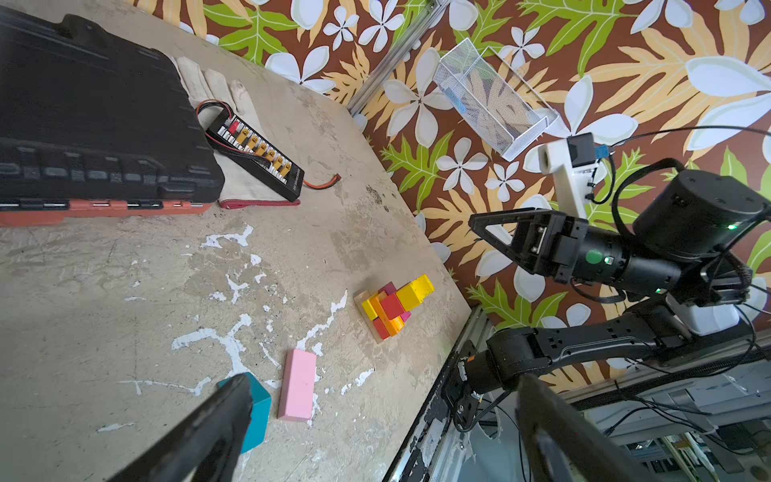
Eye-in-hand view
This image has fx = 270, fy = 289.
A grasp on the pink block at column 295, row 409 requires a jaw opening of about 3.1 cm.
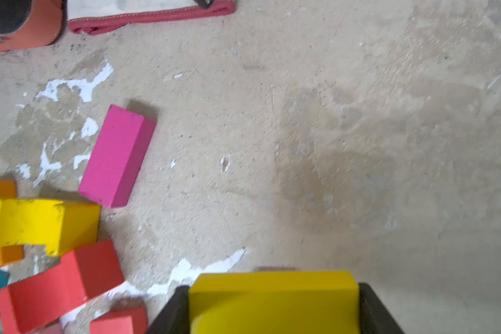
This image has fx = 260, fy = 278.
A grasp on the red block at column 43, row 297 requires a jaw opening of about 2.9 cm.
